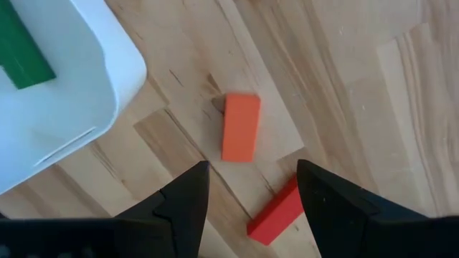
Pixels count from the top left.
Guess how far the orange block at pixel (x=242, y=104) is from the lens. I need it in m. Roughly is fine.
0.20
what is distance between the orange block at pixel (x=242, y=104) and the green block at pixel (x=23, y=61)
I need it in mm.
168
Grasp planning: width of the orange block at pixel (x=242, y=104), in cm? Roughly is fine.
3
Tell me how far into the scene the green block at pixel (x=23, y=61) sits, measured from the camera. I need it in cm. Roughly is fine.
17
